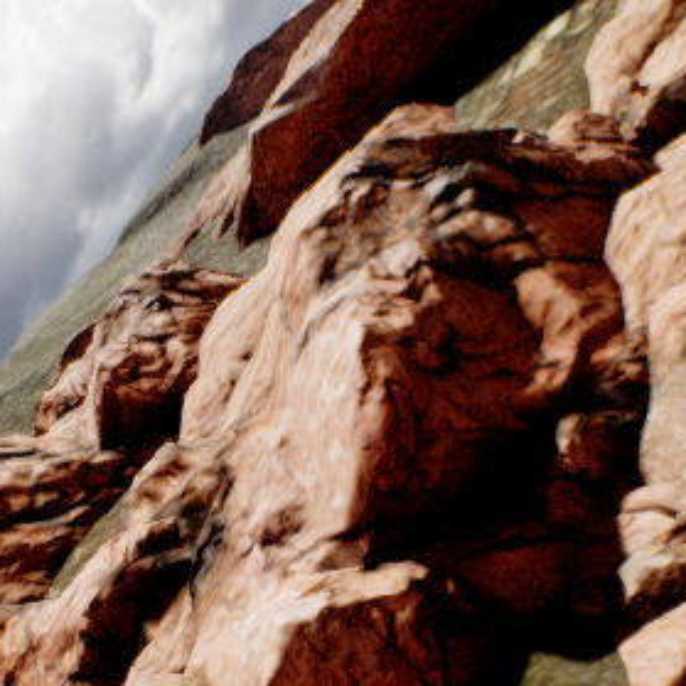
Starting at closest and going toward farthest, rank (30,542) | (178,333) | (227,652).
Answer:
(227,652)
(30,542)
(178,333)

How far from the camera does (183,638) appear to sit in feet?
68.7

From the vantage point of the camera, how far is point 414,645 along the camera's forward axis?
49.0 ft

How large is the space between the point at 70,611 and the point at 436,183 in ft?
58.7

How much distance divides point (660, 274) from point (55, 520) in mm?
27332

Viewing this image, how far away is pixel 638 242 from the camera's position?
19.3 m

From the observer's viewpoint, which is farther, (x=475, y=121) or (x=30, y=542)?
(x=475, y=121)

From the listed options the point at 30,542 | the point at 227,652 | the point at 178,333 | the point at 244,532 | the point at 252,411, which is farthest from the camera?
the point at 178,333

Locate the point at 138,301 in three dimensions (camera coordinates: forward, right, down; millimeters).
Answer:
(44938, -11760, -2263)

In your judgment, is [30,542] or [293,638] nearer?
[293,638]

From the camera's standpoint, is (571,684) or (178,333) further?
(178,333)

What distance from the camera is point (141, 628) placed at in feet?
72.2

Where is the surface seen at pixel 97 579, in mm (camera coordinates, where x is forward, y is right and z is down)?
(24695, -8257, 7913)

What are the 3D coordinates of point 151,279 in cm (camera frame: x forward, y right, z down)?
(4851, -1188, -372)

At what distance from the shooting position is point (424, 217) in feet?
72.5

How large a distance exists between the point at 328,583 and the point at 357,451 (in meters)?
2.94

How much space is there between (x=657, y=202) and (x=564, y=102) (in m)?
19.8

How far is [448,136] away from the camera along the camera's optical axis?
26813 millimetres

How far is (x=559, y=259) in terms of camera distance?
785 inches

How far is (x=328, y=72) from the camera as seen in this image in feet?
178

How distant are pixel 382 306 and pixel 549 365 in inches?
152

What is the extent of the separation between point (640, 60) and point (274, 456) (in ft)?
60.7

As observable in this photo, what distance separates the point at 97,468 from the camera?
3681 centimetres
